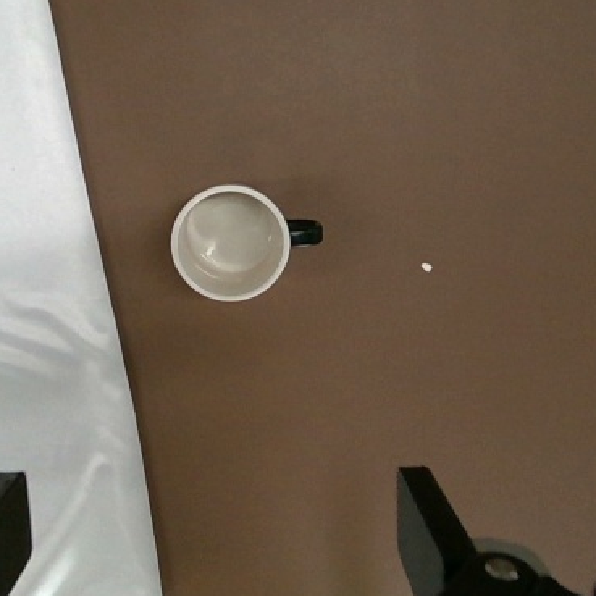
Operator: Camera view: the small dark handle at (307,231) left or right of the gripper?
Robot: right
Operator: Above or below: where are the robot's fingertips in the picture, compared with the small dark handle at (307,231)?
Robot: below
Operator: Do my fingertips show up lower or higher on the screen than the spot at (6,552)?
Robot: higher
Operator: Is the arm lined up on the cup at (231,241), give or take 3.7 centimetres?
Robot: yep
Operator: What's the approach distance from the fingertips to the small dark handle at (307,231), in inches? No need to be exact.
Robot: 14 inches
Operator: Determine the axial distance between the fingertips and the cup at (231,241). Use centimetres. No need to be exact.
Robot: 43 centimetres
